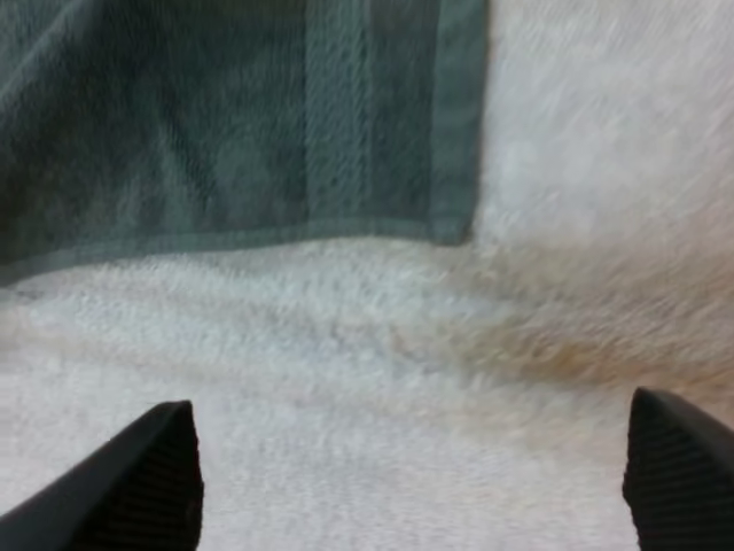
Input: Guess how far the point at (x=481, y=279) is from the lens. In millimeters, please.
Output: 266 millimeters
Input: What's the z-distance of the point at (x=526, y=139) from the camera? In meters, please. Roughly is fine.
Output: 0.26 meters
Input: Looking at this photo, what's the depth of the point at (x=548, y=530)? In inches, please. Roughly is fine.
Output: 10 inches
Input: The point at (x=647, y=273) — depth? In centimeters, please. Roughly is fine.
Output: 25 centimeters
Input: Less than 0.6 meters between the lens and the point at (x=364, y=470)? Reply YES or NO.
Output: YES
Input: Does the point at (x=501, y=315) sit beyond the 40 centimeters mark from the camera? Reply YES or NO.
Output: NO
